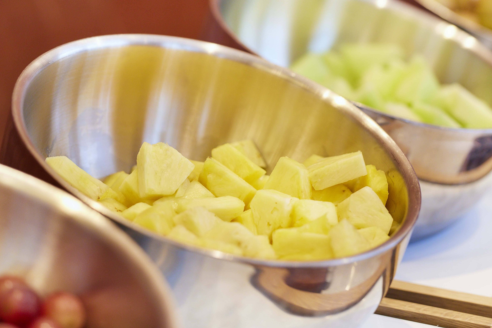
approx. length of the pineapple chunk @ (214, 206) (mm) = 34
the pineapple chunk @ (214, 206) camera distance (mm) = 460
